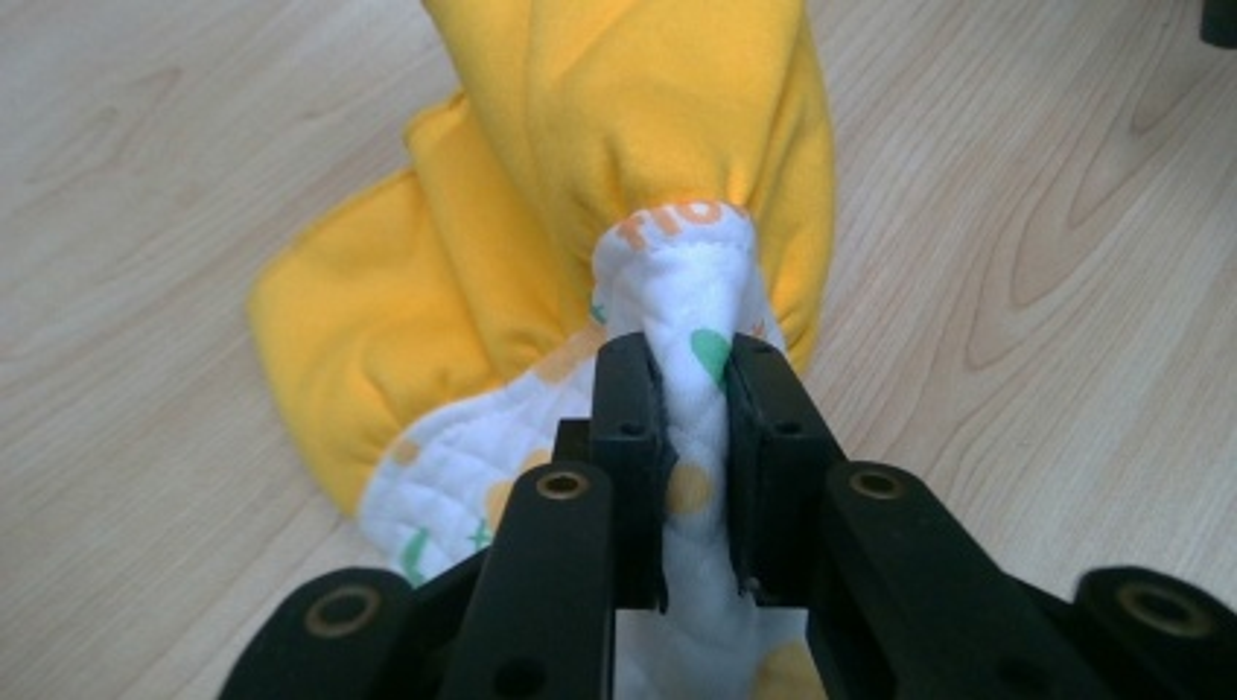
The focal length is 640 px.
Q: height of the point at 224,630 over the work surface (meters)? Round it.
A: 0.00
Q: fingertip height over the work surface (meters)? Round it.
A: 0.08
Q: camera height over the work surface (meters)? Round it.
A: 0.19
